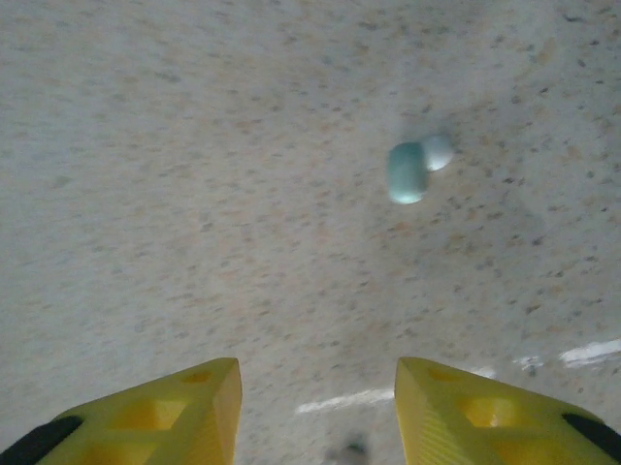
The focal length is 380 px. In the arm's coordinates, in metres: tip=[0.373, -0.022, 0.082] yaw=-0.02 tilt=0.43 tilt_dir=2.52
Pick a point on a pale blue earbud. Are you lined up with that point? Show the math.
Pale blue earbud: pixel (408, 171)
Going straight down, the gripper lands at: (378, 283)
Offset right in the picture ≈ 0.011 m
Offset up in the picture ≈ 0.046 m
Picture right, in the arm's axes = (cos(yaw), sin(yaw)) = (cos(-0.02), sin(-0.02)) = (1.000, -0.020)
Picture up, in the arm's axes = (-sin(yaw), cos(yaw)) = (0.020, 1.000)
Move = offset right × picture right + offset up × picture up = 0.011 × (1.000, -0.020) + 0.046 × (0.020, 1.000) = (0.012, 0.046) m
New position = tip + move = (0.373, -0.022) + (0.012, 0.046) = (0.385, 0.024) m
Distance to move = √(0.012² + 0.046²) = 0.048 m
Lined up (within 0.02 m)? 0.048 ≥ 0.02, so no
